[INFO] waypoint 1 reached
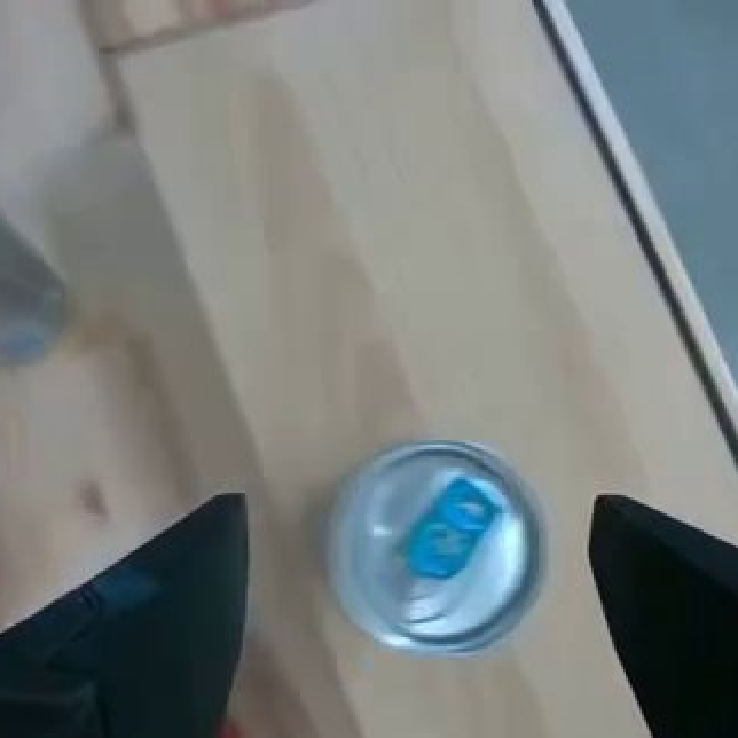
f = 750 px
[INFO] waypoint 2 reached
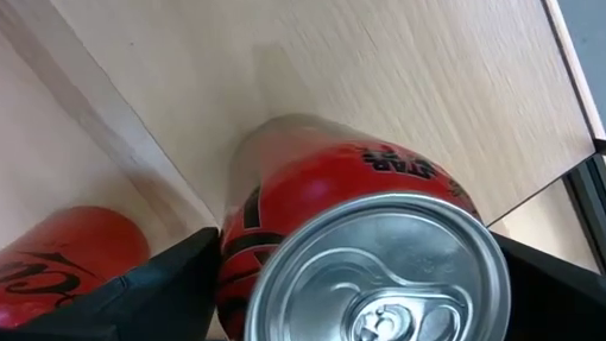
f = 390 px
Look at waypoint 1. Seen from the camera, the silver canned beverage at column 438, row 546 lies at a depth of 17.6 centimeters.
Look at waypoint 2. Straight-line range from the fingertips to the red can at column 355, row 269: 3.3 centimeters.
